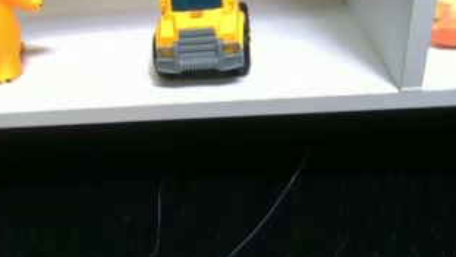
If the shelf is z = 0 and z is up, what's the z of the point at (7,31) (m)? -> It's 0.04m up.
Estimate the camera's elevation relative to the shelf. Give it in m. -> The camera is at 0.15m.
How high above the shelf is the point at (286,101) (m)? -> It's 0.00m up.
